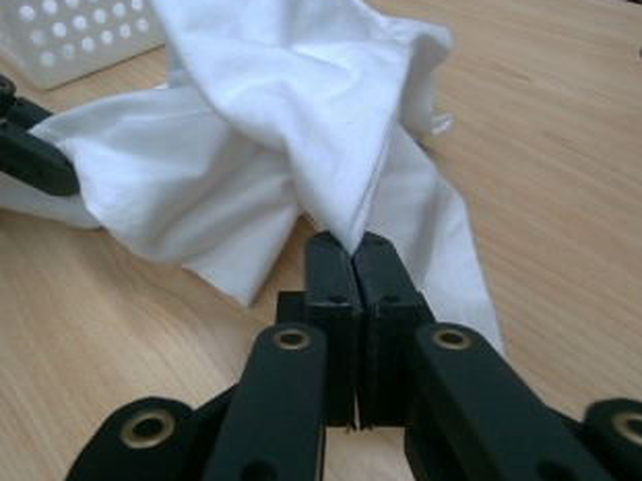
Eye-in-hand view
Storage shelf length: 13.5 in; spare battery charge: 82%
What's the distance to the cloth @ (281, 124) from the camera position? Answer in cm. 13.3
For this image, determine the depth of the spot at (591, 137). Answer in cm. 27.8
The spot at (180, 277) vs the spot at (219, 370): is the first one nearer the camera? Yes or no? no
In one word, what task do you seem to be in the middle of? Folding
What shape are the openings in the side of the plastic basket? Round holes
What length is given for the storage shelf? 13.5 in
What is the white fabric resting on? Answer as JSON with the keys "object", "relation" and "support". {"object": "white fabric", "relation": "on", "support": "wooden table"}
